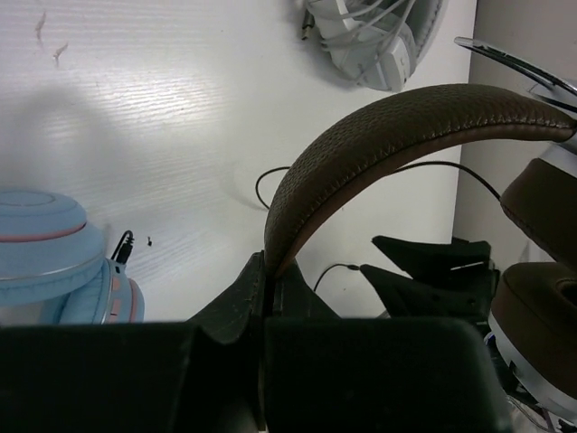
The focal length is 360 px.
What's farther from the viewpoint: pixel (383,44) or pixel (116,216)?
pixel (383,44)
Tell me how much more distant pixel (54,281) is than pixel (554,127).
roughly 10.8 cm
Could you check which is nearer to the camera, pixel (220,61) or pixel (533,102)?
pixel (533,102)
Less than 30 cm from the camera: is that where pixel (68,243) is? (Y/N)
Y
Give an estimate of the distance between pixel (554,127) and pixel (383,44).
roughly 29.9 cm
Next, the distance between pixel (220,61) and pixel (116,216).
roughly 16.9 cm
